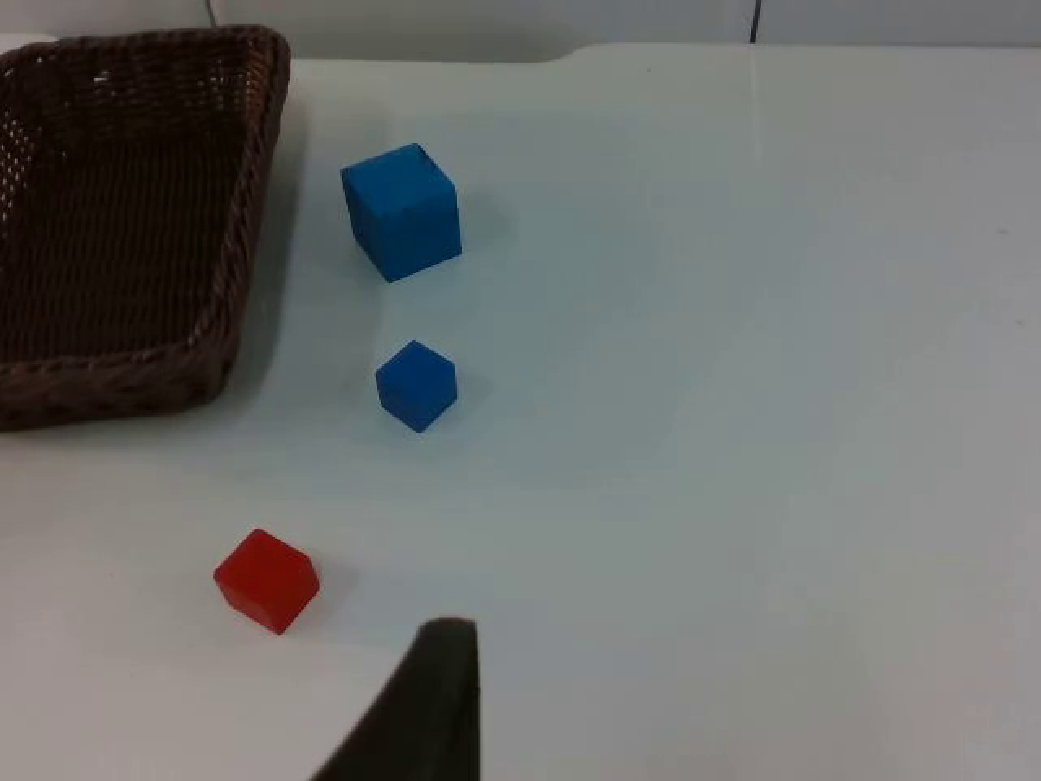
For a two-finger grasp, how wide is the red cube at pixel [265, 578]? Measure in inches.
Approx. 1.6 inches

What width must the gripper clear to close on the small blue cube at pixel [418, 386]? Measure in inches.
Approx. 1.6 inches

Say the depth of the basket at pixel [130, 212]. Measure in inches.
Approx. 23.9 inches

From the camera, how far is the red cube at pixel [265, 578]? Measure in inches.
Approx. 16.3 inches

